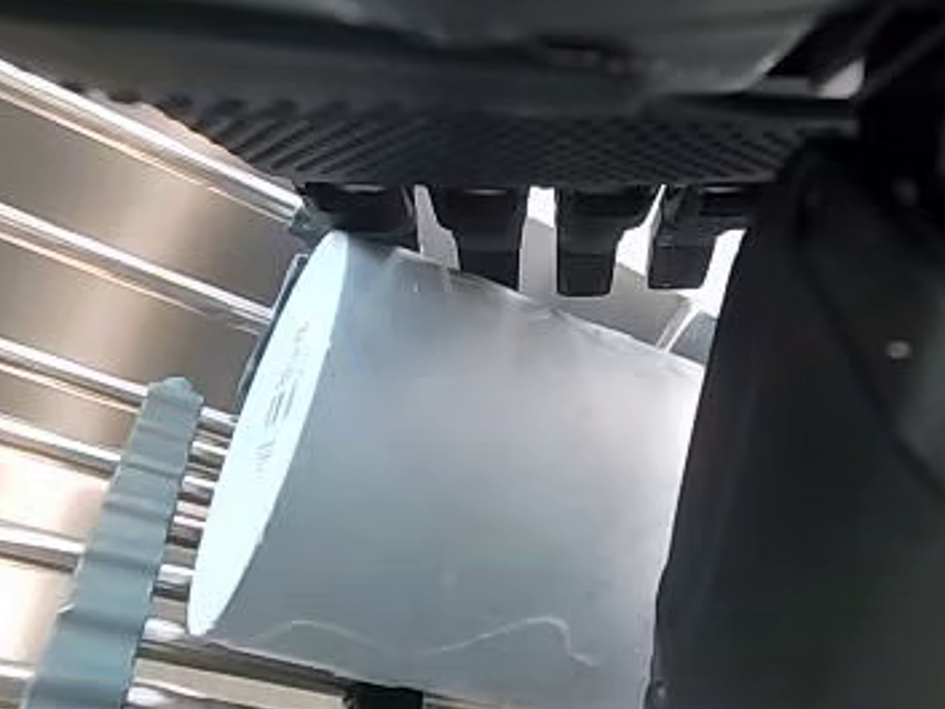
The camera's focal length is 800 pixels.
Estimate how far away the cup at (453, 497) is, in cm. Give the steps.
Real size ≈ 5.6 cm
Edge pixels: (405, 687), (506, 293)
Apparent size = √((506 − 405)² + (687 − 293)²) = 407 px
Depth = focal length × real size ÷ apparent size = 800 × 5.6 ÷ 407 = 11.0 cm
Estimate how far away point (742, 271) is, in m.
0.064
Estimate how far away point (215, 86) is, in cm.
5.8
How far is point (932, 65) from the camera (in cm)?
5.2
